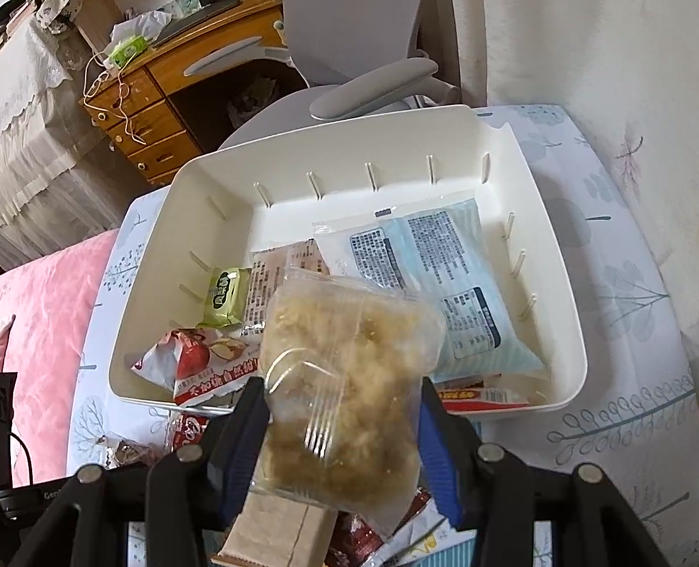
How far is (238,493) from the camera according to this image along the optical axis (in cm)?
6.9

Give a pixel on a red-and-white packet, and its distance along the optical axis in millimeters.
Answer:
(200,364), 210 millimeters

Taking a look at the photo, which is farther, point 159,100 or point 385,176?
point 159,100

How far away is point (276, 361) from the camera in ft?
0.359

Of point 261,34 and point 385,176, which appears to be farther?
point 261,34

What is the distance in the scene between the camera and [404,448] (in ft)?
0.312

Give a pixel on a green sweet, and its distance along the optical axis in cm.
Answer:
(225, 294), 31.2 cm

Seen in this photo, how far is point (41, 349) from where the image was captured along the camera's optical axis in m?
0.569

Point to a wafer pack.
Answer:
(274, 536)

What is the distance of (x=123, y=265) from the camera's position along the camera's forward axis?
0.412 m

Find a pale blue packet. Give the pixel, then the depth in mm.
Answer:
(441,276), 223 mm

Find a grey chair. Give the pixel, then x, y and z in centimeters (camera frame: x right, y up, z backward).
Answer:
[354, 2], at (1.4, 57.1, -54.7)

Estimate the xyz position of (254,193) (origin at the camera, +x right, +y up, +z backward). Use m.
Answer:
(-0.102, 0.098, -0.364)

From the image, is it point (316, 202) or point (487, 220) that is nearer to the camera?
point (487, 220)

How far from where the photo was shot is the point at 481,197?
0.318 m

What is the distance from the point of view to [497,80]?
14.56 inches

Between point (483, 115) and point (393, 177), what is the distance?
16.8 cm

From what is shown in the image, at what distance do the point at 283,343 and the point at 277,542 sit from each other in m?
0.137

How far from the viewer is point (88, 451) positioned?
0.933ft

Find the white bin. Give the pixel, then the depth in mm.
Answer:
(371, 140), 301 mm

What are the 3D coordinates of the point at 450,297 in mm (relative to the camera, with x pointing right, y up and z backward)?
(62, -9, -213)

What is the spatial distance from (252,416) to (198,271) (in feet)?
0.927

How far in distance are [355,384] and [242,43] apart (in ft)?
3.107
